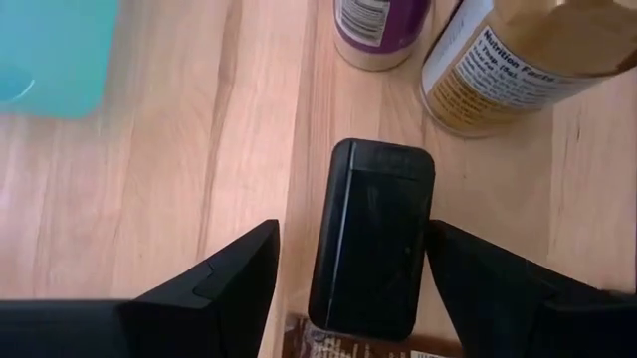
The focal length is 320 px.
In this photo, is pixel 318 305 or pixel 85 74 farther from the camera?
pixel 85 74

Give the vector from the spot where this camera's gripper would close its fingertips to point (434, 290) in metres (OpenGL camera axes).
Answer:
(0.049, -0.038, -0.059)

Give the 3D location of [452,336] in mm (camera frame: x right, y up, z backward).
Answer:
(68, -80, -165)

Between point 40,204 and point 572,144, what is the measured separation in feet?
0.982

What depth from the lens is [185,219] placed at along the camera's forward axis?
178 millimetres

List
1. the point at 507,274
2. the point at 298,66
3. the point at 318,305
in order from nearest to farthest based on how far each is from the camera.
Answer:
1. the point at 507,274
2. the point at 318,305
3. the point at 298,66

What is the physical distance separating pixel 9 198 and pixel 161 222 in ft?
0.302

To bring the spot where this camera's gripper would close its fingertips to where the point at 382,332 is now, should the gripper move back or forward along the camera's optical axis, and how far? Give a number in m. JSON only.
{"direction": "back", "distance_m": 0.019}

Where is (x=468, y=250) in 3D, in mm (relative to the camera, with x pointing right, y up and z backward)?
(37, -17, -80)

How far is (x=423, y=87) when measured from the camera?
0.539ft

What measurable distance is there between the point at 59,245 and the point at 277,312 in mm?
129

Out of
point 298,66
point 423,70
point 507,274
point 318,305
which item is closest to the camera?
point 507,274

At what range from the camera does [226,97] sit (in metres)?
0.184

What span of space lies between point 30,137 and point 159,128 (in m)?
0.078

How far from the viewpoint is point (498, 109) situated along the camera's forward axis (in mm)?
128

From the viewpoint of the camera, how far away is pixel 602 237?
16.7 cm

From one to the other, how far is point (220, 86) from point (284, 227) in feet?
0.291

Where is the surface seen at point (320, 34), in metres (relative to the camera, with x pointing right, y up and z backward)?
(0.000, 0.085, -0.185)

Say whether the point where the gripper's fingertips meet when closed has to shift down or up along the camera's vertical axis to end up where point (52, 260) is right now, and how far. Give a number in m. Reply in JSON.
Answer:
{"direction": "down", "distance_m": 0.025}

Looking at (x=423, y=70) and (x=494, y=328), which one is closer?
(x=494, y=328)

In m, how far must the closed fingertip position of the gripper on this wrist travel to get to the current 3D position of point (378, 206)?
0.022

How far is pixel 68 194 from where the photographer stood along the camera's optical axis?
7.19 inches

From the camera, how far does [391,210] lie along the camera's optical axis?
0.093 m

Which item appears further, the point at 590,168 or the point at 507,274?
the point at 590,168

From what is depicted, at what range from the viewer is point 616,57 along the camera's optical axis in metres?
0.081

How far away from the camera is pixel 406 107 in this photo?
17.8 centimetres

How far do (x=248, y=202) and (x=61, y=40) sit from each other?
0.497 feet
